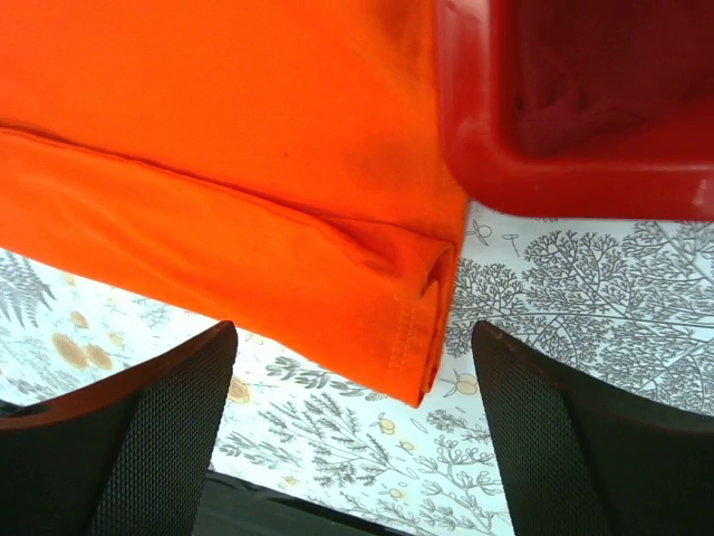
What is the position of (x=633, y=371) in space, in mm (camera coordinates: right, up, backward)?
(124, -44, -195)

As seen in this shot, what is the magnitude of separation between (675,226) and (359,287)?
0.135 metres

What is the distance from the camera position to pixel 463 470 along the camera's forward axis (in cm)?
27.1

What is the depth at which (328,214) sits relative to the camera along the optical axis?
0.214 metres

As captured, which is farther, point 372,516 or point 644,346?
point 372,516

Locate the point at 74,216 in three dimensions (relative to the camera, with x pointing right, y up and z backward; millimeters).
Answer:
(-184, 37, -283)

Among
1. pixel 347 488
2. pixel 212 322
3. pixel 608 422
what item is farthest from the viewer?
pixel 347 488

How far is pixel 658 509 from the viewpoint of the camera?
0.198ft

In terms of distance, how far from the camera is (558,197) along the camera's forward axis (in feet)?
0.316

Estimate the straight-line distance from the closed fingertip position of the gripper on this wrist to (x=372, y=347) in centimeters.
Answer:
8.8

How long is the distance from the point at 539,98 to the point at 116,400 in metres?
0.105

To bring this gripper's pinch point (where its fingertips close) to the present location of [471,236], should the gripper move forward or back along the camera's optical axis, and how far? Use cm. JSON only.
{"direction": "forward", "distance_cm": 4.5}

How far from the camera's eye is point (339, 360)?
24.7 centimetres

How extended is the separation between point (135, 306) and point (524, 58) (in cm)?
31.2

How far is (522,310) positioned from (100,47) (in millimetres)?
243

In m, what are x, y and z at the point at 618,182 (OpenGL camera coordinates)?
(0.054, 0.019, -0.090)

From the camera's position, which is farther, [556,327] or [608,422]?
[556,327]

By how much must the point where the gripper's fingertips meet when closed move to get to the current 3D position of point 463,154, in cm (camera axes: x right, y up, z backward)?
(2.6, 4.6, 4.9)

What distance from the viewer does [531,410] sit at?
0.100 metres

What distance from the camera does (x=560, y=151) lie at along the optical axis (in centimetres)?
9.5

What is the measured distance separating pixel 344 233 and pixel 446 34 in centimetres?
12.5

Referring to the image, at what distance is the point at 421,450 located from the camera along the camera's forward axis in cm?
27.7

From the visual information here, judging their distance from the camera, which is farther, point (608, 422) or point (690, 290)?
point (690, 290)

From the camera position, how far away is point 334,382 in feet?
0.908

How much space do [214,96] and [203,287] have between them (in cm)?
11.4

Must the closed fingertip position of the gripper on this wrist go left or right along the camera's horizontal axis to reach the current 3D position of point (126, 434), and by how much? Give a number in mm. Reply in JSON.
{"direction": "left", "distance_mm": 41}

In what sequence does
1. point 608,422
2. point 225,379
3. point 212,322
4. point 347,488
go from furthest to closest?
point 347,488
point 212,322
point 225,379
point 608,422
